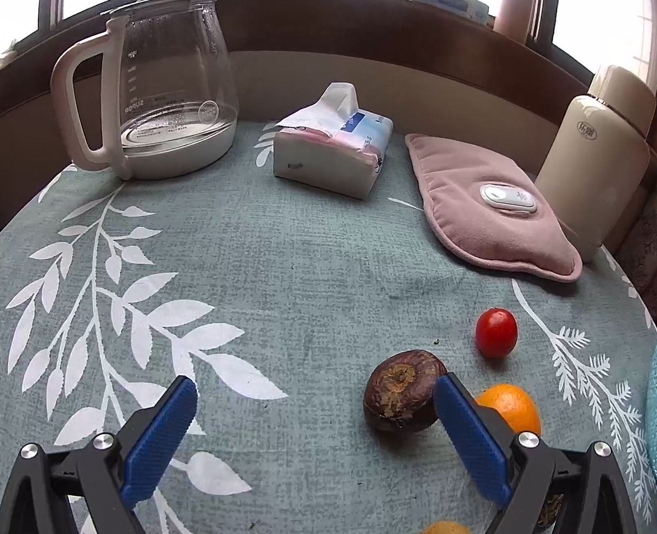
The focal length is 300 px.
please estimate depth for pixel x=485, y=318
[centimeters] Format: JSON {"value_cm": 16}
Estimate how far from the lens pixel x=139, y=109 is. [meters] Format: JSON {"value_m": 0.23}
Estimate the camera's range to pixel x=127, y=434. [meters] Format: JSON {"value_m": 0.06}
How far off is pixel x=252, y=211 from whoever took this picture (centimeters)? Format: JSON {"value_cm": 22}
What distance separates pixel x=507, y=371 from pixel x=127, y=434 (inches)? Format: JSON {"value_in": 8}
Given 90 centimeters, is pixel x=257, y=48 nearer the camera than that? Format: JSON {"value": true}
